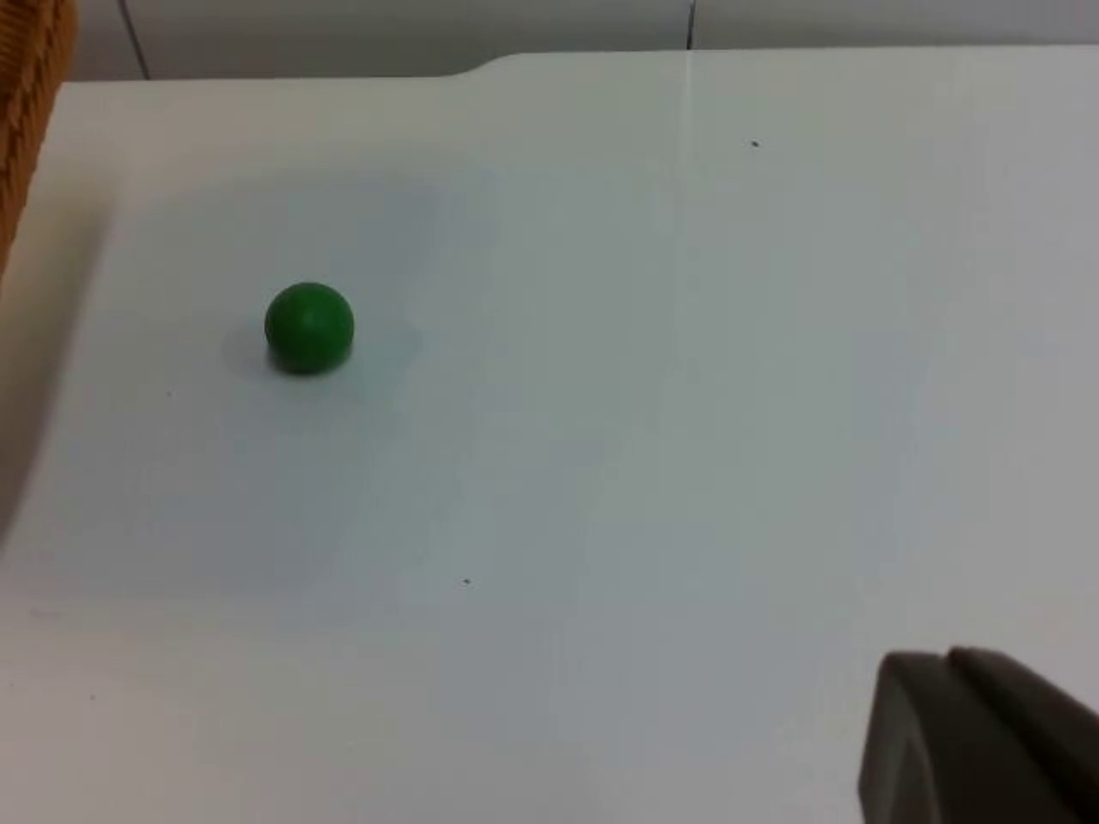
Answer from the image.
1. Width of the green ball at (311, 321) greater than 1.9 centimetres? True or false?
true
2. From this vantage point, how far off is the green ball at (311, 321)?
51.9 centimetres
